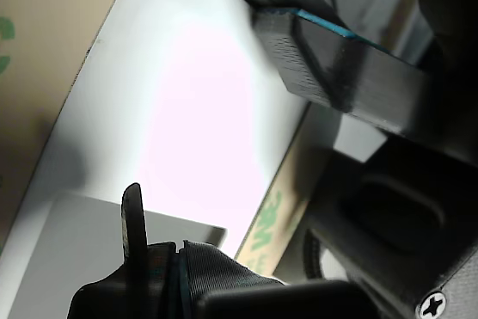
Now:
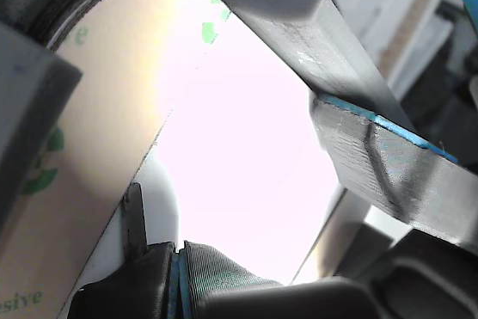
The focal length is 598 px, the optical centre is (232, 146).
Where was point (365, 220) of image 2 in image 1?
[335, 146]
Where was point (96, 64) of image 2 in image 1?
out of view
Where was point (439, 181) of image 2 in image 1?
[371, 71]
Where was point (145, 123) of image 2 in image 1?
[87, 21]
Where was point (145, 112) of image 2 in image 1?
[85, 11]
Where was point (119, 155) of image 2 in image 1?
[65, 48]
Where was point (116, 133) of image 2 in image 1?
[61, 29]
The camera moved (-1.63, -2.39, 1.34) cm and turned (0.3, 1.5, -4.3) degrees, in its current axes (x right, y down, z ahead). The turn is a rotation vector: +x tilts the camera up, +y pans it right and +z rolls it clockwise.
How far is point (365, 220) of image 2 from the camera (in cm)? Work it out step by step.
Match in image 1: (335, 146)
Lens distortion: too large to triangulate
Depth ≈ 22.2 cm
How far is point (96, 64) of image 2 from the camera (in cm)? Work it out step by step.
Match in image 1: out of view, so can't triangulate
Depth ≈ 9.0 cm
